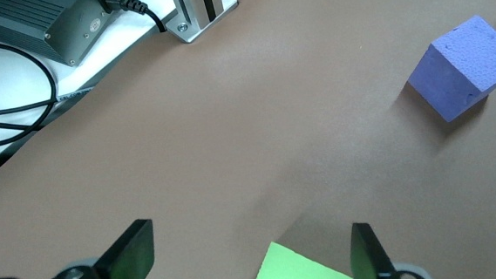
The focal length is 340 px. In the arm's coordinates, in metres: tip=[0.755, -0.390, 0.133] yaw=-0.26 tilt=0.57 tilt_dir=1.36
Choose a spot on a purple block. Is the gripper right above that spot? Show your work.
Purple block: pixel (472, 59)
Spot straight below the gripper: (263, 253)
Error right in the image ≈ 0.181 m
Error up in the image ≈ 0.149 m
Image right, in the arm's axes = (cos(yaw), sin(yaw)) = (cos(-0.26), sin(-0.26)) = (0.966, -0.257)
Image up, in the arm's axes = (-sin(yaw), cos(yaw)) = (0.257, 0.966)
Move = error right * image right + error up * image up = 0.181 * (0.966, -0.257) + 0.149 * (0.257, 0.966) = (0.213, 0.097) m
Goal = tip + move = (0.755, -0.390) + (0.213, 0.097) = (0.968, -0.293) m
Distance to move = sqrt(0.213^2 + 0.097^2) = 0.234 m
Lined up (within 0.02 m)? 0.234 >= 0.02, so no
